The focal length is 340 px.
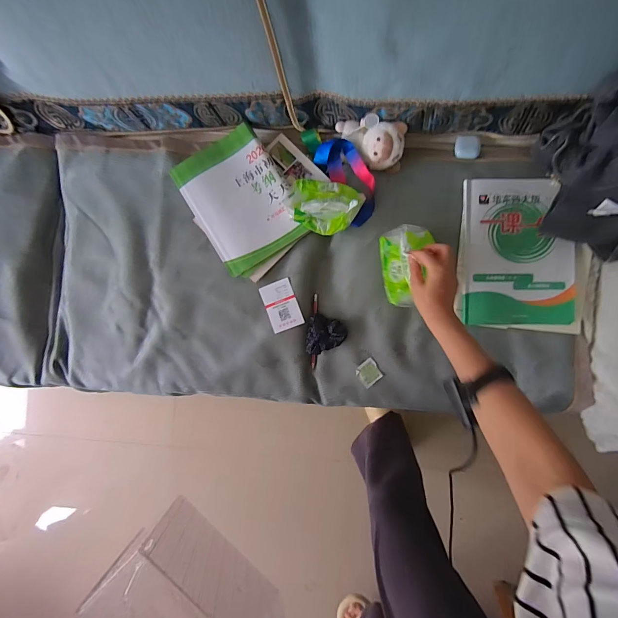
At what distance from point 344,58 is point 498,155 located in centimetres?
36.1

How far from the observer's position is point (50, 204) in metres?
0.827

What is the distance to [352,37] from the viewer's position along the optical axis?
50.5 cm

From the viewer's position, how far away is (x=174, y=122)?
72.3cm

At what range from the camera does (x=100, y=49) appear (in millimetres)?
584

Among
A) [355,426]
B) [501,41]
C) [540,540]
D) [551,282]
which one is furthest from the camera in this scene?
[355,426]

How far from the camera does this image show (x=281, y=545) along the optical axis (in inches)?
54.77

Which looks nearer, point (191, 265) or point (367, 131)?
point (367, 131)

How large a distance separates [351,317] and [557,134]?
514mm

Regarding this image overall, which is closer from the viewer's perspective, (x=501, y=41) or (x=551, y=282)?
(x=501, y=41)

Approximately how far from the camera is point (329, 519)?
4.426 feet

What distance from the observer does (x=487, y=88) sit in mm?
524

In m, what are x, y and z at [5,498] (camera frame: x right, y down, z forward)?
(-1.129, 0.707, 1.437)

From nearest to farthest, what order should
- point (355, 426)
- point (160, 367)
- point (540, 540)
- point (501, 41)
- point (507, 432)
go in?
point (540, 540)
point (507, 432)
point (501, 41)
point (160, 367)
point (355, 426)

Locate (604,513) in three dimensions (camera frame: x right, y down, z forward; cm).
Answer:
(24.8, 17.1, 26.7)

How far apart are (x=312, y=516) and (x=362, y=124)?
54.92 inches

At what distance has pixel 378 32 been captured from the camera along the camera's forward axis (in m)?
0.480

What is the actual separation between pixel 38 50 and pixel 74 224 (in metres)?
0.321

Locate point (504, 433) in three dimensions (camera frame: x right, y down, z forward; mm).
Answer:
(229, 144, 379)

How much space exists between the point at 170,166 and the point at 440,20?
567mm

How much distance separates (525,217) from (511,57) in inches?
10.96

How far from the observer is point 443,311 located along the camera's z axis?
48.5cm

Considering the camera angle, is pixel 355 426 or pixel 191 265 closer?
pixel 191 265
